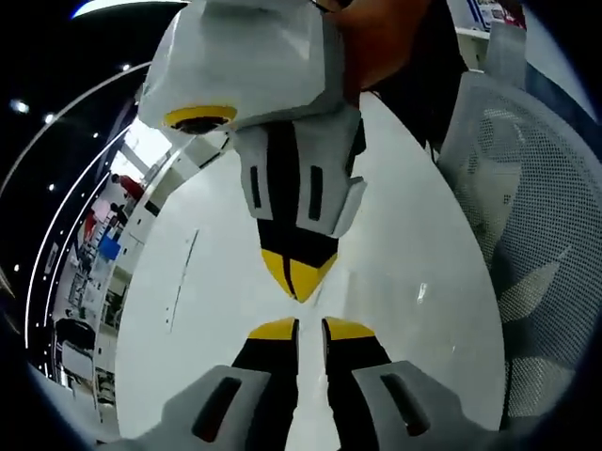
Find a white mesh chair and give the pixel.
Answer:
(541,235)

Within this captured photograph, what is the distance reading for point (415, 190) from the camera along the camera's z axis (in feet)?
0.832

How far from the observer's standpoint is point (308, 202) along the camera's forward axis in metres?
0.101

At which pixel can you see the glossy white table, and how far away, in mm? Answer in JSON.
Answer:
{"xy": [212, 282], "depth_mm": 351}

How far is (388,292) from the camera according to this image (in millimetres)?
199

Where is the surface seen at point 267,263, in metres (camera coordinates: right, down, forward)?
(-0.028, 0.028, 0.141)

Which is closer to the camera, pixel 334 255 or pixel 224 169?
pixel 334 255

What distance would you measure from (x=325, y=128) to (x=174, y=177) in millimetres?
3083

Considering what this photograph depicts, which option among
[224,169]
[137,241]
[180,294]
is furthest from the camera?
[137,241]

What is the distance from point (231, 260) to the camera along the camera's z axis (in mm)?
358

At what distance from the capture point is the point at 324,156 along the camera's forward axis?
8.5 cm

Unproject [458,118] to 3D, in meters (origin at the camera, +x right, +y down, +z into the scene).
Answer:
(0.202, -0.140, 0.174)

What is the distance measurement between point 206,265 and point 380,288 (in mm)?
354

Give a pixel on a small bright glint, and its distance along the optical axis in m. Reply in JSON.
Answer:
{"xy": [420, 291], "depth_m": 0.181}

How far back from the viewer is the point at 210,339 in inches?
10.75

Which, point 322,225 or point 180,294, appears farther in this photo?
point 180,294

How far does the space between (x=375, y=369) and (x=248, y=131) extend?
0.134 metres

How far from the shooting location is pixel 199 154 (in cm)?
315.2

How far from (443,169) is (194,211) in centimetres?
69.1

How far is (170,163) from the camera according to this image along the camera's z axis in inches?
91.34
